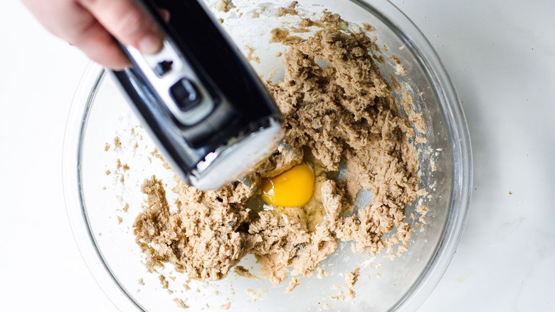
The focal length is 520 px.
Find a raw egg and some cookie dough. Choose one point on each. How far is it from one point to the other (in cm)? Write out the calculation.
Raw egg: at (289, 187), depth ≈ 40.0 cm
Cookie dough: at (316, 136), depth ≈ 37.8 cm
Difference in the image plane ≈ 4.3 cm
Depth difference = 40.0 - 37.8 = 2.2 cm
Distance = sqrt(difference in the image plane^2 + depth difference^2) = sqrt(4.3^2 + 2.2^2) = 4.8 cm
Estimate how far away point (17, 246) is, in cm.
43.2
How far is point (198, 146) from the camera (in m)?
0.255
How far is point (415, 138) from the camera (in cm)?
36.7
